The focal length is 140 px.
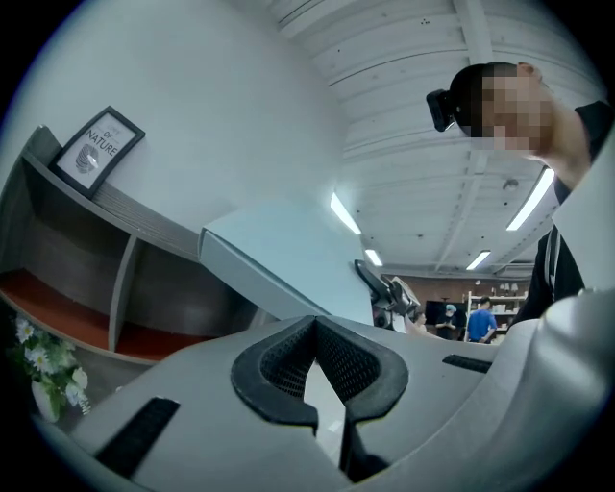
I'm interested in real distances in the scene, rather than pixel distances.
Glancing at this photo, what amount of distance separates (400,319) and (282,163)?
2.115 ft

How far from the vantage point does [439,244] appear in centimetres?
263.0

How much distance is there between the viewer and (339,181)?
202.0cm

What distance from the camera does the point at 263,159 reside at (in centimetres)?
47.8

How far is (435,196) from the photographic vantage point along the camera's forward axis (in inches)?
65.24

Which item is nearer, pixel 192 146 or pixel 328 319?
pixel 328 319

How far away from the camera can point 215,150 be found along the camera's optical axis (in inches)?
13.30

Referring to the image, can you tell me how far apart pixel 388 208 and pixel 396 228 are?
664 millimetres

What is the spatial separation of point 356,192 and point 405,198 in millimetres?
748

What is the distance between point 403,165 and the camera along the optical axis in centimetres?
146.0

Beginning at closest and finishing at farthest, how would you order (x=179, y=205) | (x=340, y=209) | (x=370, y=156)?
(x=179, y=205)
(x=370, y=156)
(x=340, y=209)

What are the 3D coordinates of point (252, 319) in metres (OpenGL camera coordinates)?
(-0.156, -0.201, -0.355)

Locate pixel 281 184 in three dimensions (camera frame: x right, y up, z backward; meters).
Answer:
(-0.115, 0.248, -0.551)

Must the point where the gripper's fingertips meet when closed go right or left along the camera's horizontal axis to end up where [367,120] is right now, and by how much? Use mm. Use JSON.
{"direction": "right", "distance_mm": 568}

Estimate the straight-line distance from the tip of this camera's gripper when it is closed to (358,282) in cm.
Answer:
16.8

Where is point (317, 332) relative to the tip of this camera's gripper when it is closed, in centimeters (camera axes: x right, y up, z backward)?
(-0.2, -1.2, 1.1)

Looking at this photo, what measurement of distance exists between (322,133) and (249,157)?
63.3 centimetres

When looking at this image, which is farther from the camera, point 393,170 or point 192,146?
point 393,170

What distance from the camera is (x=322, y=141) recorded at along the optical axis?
0.802 metres

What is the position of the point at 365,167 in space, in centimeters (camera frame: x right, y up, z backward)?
(72.0, 101.1, -167.7)

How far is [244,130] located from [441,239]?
3.660 meters

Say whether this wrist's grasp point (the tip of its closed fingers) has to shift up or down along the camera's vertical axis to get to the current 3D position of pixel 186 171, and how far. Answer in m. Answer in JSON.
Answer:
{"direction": "up", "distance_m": 0.247}

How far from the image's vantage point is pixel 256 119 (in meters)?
0.432

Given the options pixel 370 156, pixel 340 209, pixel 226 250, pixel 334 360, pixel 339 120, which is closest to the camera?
pixel 334 360

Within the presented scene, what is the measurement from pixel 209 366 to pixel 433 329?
199.36 inches

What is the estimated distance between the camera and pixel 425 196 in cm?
174.1

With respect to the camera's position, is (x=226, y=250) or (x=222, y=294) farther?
(x=222, y=294)
